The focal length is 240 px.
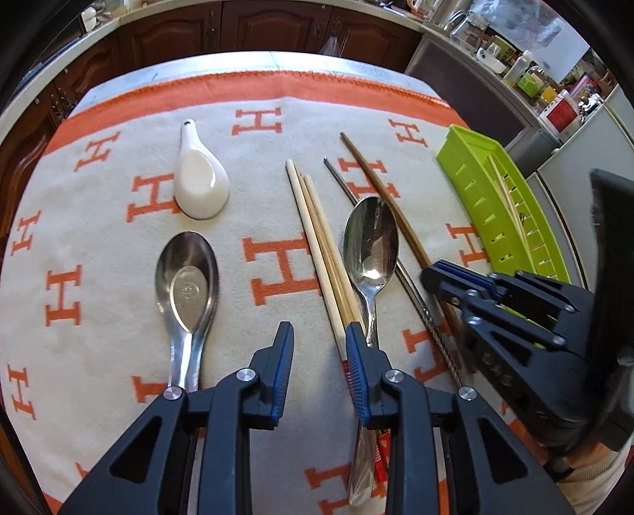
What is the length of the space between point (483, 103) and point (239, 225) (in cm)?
78.9

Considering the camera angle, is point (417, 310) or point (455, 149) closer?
point (417, 310)

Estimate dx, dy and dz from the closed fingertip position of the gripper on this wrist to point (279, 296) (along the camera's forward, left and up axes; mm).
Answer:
(12, 21, 18)

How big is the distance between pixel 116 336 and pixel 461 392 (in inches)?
6.98

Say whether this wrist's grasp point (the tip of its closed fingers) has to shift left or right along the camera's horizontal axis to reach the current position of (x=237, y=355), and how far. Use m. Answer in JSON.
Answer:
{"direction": "left", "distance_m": 0.043}

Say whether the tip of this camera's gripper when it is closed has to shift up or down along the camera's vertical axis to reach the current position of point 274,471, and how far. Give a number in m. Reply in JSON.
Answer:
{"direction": "down", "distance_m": 0.082}

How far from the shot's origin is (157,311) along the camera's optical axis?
0.401ft

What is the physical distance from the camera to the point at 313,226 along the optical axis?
16.3 cm

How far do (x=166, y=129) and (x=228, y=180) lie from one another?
10.3cm

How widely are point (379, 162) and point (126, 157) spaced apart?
0.236 meters

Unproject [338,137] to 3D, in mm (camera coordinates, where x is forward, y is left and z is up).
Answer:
(208, -22, 125)

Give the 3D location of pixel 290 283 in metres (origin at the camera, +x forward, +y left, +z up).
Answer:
(0.147, 0.015, -0.009)

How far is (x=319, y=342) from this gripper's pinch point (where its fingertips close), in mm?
11

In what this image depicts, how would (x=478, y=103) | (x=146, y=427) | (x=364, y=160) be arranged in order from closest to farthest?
(x=146, y=427), (x=364, y=160), (x=478, y=103)

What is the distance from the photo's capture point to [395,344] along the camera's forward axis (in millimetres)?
148

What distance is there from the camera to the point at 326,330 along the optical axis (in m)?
0.142

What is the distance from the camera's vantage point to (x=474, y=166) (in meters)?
0.189

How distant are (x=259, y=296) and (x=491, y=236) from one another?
215 millimetres

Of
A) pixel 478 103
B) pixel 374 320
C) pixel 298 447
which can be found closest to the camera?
pixel 298 447

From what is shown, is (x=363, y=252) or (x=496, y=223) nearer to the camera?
(x=363, y=252)

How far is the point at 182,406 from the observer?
2.41 inches

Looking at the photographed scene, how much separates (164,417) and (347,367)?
0.105 m

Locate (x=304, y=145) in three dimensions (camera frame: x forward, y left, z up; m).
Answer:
(0.194, 0.010, 0.108)

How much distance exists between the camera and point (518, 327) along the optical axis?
8.5cm

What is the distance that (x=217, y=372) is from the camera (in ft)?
0.390

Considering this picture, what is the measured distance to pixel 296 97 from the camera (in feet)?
0.729
